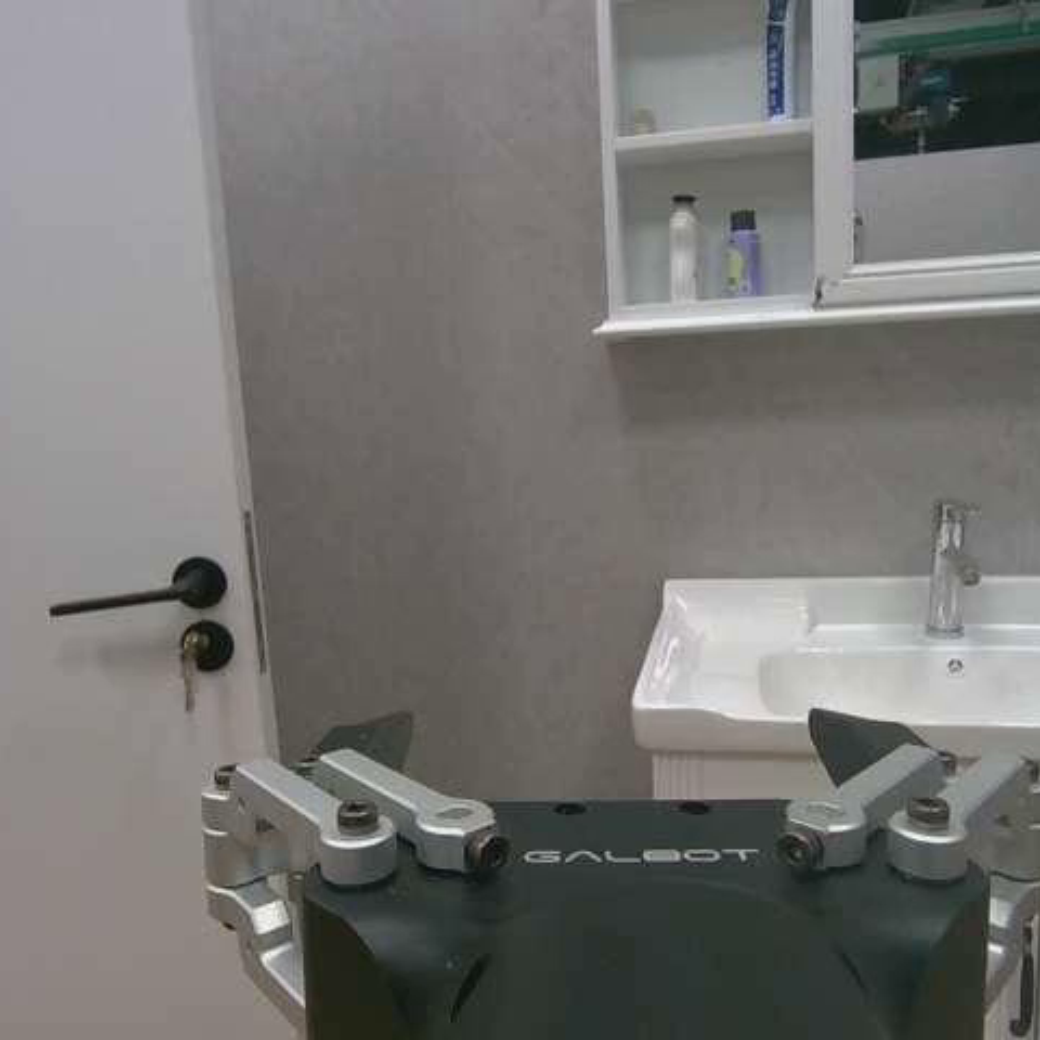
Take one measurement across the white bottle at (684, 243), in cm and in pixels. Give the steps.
Actual span ≈ 14.2 cm
Edges: (684, 196), (684, 302)
Span in the image = 302 − 196 = 106 px
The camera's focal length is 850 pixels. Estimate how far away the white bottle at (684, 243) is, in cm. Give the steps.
Distance = focal length × actual span ÷ span in the image = 850 × 14.2 ÷ 106 = 113.9 cm
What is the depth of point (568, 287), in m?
1.249
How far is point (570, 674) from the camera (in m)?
1.351
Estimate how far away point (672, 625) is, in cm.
116.5
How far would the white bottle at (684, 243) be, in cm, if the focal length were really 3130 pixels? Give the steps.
Distance = focal length × actual span ÷ span in the image = 3130 × 14.2 ÷ 106 = 419.3 cm
